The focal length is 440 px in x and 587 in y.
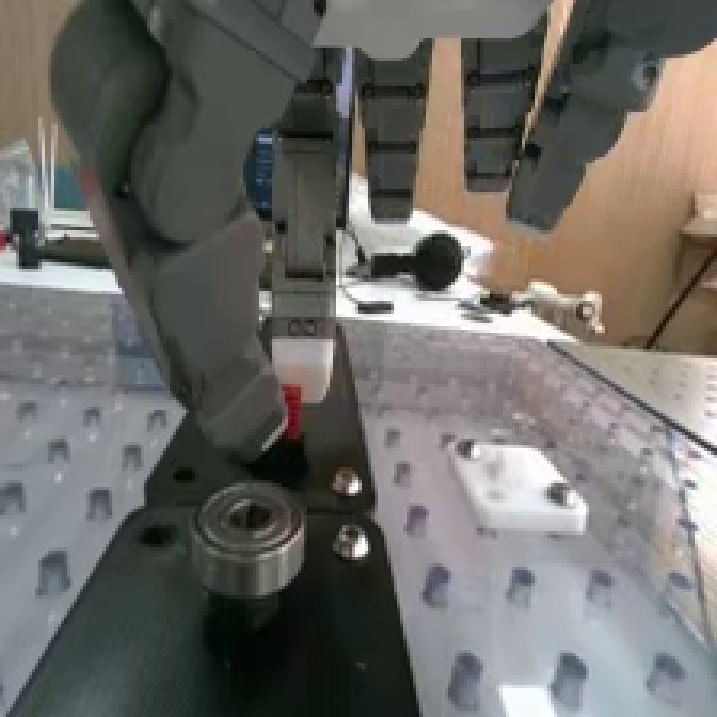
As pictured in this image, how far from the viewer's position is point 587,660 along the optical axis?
103 mm

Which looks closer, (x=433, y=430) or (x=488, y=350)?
(x=433, y=430)

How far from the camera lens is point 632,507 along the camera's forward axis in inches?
6.47

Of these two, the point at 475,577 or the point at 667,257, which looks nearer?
the point at 475,577

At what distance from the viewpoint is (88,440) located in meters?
0.161

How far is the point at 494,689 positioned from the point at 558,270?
290.1 centimetres

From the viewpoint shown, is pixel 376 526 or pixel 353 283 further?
pixel 353 283

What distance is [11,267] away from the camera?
705 mm

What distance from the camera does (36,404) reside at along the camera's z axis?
0.178 meters

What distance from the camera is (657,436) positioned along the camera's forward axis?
226 millimetres

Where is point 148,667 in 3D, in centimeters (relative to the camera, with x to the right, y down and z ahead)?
(-3.9, 4.3, 8.0)

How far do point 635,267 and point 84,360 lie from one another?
10.553 ft

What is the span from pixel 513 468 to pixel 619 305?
312.8 cm

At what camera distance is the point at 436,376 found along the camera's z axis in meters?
0.269

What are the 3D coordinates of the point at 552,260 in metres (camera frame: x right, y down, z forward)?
(1.160, -0.445, 2.684)

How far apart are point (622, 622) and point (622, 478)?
0.082 metres

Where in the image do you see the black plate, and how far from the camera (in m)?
[321,641], 0.089 m

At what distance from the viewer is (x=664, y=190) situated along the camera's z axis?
8.927ft
